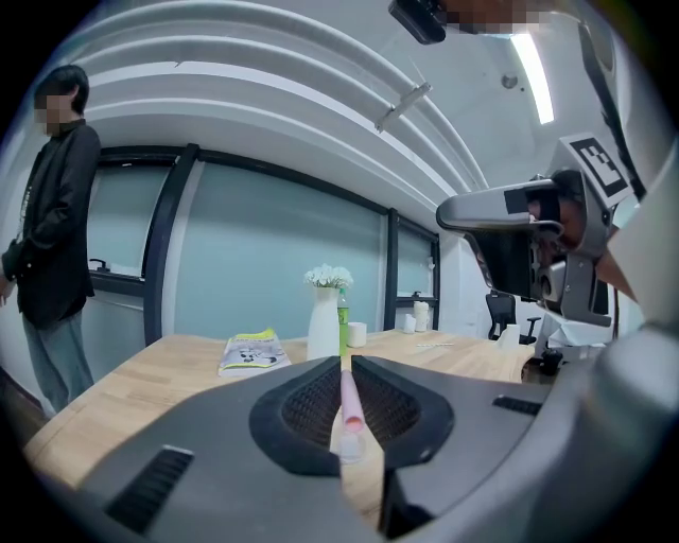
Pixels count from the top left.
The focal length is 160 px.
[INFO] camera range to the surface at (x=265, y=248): 37in
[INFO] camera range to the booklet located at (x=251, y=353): 15in
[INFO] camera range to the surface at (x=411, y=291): 63in
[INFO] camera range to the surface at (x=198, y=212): 29in
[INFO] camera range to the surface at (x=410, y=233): 66in
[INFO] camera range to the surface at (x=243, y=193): 34in
